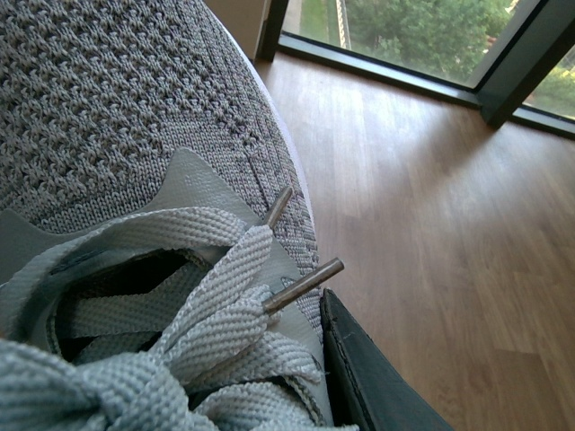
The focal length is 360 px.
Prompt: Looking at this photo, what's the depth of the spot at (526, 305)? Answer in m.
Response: 0.783 m.

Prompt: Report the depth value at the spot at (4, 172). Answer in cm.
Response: 8.1 cm.

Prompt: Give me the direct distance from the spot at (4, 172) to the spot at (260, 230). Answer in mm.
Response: 61 mm.

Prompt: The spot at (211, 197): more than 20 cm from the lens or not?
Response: No.

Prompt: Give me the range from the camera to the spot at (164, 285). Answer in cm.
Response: 7.3 cm.

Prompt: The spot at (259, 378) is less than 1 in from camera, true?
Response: No.

